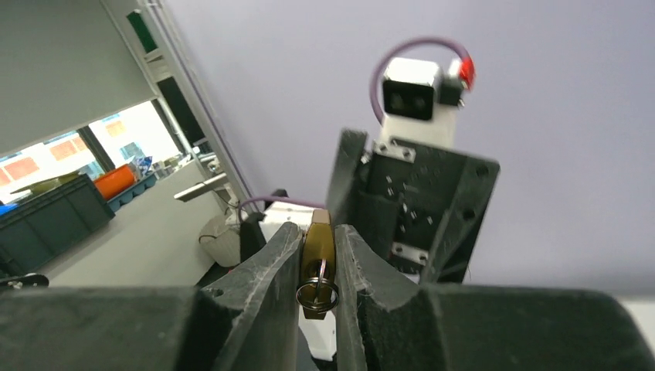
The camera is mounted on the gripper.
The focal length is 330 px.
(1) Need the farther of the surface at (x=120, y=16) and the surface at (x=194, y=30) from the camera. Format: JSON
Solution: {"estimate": "surface at (x=120, y=16)"}
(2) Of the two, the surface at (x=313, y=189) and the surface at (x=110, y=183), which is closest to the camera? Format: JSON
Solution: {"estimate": "surface at (x=313, y=189)"}
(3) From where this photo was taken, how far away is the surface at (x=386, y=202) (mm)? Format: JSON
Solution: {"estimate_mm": 270}
